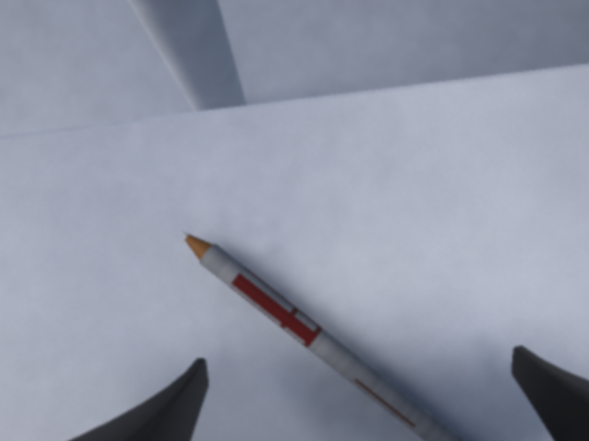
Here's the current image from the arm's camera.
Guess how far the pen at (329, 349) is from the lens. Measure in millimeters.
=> 142 millimeters
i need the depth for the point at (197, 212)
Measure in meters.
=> 0.157 meters
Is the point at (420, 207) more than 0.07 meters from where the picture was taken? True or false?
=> true
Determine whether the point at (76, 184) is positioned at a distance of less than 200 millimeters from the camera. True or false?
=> true
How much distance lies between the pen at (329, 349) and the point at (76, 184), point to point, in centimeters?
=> 9.7 centimeters
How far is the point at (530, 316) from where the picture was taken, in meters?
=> 0.152 meters
